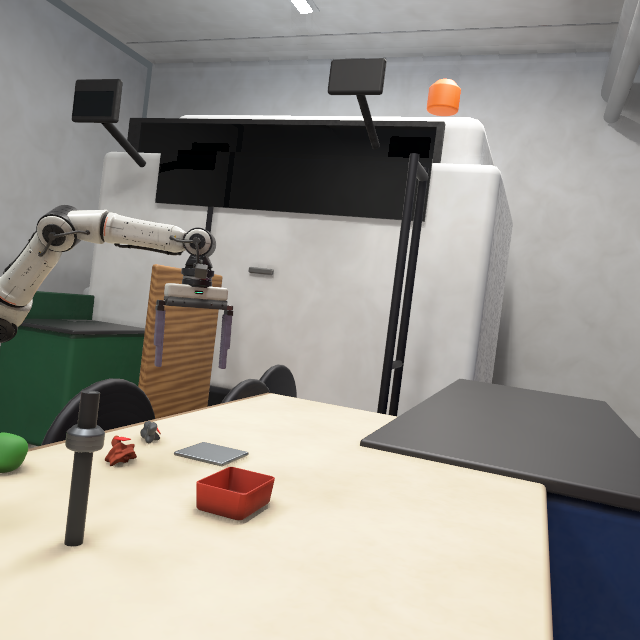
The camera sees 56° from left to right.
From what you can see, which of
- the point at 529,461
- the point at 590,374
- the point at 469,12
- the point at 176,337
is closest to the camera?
the point at 529,461

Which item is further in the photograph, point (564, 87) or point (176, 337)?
point (564, 87)

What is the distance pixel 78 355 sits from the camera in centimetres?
425.9

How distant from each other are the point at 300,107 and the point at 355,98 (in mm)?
749

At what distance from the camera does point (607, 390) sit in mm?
6489

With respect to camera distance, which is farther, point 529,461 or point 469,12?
point 469,12

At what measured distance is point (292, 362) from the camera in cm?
464.3

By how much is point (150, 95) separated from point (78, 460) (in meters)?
8.734

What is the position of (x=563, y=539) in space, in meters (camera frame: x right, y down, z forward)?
(0.614, 0.553, 1.503)

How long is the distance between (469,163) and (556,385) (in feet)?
10.972

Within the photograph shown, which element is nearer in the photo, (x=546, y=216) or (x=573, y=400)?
(x=573, y=400)

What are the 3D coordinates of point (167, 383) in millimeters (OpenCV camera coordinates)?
(-1040, 433, 4068)

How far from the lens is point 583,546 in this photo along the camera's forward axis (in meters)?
1.487

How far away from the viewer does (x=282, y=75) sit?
25.854 feet

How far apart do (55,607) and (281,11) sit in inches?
273.11

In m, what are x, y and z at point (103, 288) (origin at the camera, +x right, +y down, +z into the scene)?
(-1.916, -0.279, 5.277)

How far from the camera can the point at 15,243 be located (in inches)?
276.18

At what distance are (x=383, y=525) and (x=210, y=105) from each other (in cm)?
807.4

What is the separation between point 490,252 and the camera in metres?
4.206

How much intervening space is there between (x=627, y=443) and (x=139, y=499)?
179.6cm

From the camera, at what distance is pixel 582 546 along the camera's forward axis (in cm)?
148.7

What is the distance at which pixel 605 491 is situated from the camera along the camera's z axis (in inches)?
57.61

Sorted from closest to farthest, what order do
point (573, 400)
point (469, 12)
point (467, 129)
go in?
1. point (573, 400)
2. point (467, 129)
3. point (469, 12)
